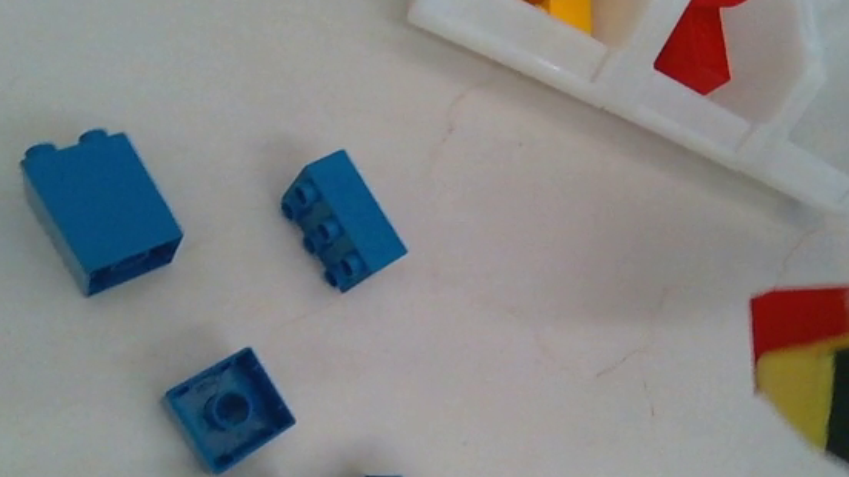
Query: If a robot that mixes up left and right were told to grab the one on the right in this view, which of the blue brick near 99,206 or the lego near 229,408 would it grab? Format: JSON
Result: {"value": "the blue brick"}
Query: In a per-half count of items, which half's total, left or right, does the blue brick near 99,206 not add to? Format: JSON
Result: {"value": "right"}
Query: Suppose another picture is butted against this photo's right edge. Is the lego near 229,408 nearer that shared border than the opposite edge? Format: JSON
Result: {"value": "no"}
